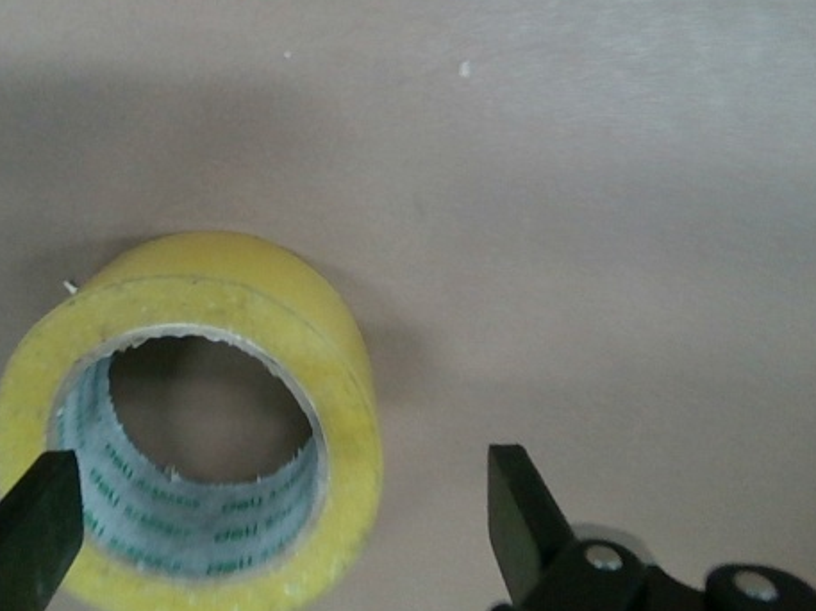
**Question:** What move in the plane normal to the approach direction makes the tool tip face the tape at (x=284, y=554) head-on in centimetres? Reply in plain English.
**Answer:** Slide 0.1 cm left and 3.5 cm down.

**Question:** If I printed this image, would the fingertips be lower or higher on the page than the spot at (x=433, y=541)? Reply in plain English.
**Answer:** The fingertips are higher in the image.

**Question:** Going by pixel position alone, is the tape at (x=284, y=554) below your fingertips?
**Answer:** Yes.

